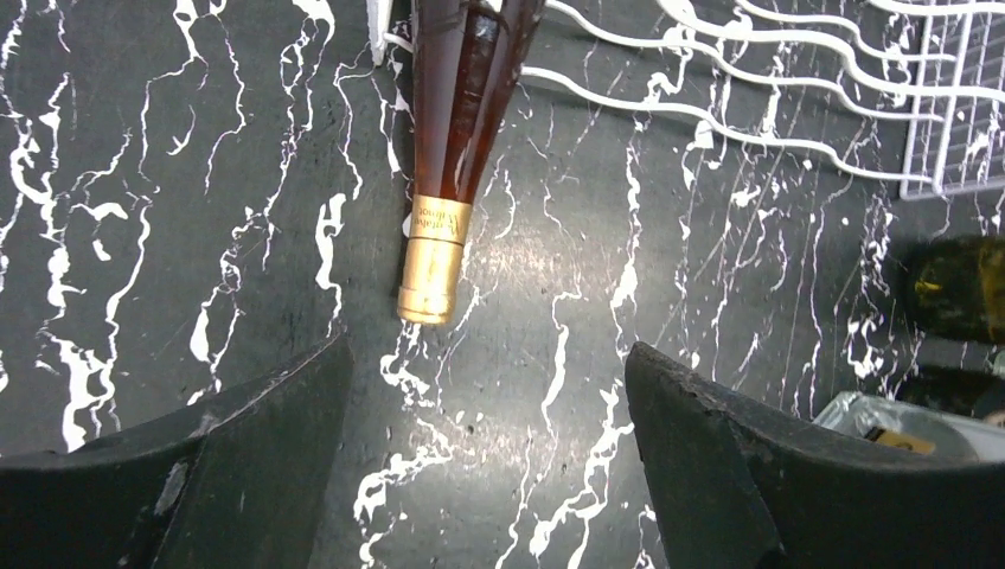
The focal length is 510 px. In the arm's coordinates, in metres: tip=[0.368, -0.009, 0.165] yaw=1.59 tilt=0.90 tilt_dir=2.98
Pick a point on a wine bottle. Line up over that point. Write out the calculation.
Wine bottle: pixel (958, 391)
Spot straight below the gripper: (440, 325)
Error right in the picture ≈ 0.338 m
Error up in the picture ≈ -0.048 m
Picture right, in the arm's axes = (cos(yaw), sin(yaw)) = (cos(1.59), sin(1.59)) = (-0.019, 1.000)
Picture up, in the arm's axes = (-sin(yaw), cos(yaw)) = (-1.000, -0.019)
Move = error right × picture right + error up × picture up = 0.338 × (-0.019, 1.000) + (-0.048) × (-1.000, -0.019) = (0.042, 0.339) m
New position = tip + move = (0.368, -0.009) + (0.042, 0.339) = (0.410, 0.330) m
Distance to move = √(0.042² + 0.339²) = 0.342 m
Lined up already (within 0.02 m)? 0.342 ≥ 0.02, so no
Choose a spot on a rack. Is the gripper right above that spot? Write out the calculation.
Rack: pixel (947, 101)
Spot straight below the gripper: (440, 325)
Error right in the picture ≈ 0.368 m
Error up in the picture ≈ 0.154 m
Picture right, in the arm's axes = (cos(yaw), sin(yaw)) = (cos(1.59), sin(1.59)) = (-0.019, 1.000)
Picture up, in the arm's axes = (-sin(yaw), cos(yaw)) = (-1.000, -0.019)
Move = error right × picture right + error up × picture up = 0.368 × (-0.019, 1.000) + 0.154 × (-1.000, -0.019) = (-0.161, 0.365) m
New position = tip + move = (0.368, -0.009) + (-0.161, 0.365) = (0.207, 0.356) m
Distance to move = √((-0.161)² + 0.365²) = 0.399 m
Lined up (within 0.02 m)? 0.399 ≥ 0.02, so no
